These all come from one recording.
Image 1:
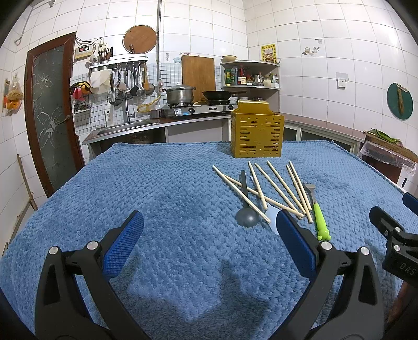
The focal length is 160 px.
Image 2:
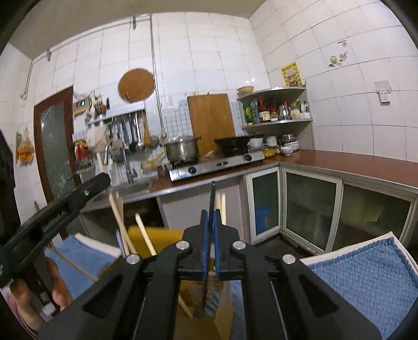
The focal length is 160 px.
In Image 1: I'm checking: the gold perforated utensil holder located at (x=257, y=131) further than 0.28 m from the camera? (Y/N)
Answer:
Y
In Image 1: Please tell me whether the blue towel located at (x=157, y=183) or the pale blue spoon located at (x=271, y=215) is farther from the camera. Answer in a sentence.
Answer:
When the blue towel located at (x=157, y=183) and the pale blue spoon located at (x=271, y=215) are compared by camera distance, the farther is the blue towel.
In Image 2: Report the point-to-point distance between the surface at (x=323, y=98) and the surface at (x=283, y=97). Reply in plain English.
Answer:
Straight-line distance, the surface at (x=323, y=98) to the surface at (x=283, y=97): 0.451 m.
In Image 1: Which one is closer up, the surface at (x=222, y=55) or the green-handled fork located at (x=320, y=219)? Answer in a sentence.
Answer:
The surface at (x=222, y=55) and the green-handled fork located at (x=320, y=219) differ in depth, and the closer of them is the green-handled fork located at (x=320, y=219).
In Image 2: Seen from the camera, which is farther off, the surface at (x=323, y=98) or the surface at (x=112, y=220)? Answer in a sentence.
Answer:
When the surface at (x=323, y=98) and the surface at (x=112, y=220) are compared by camera distance, the farther is the surface at (x=323, y=98).
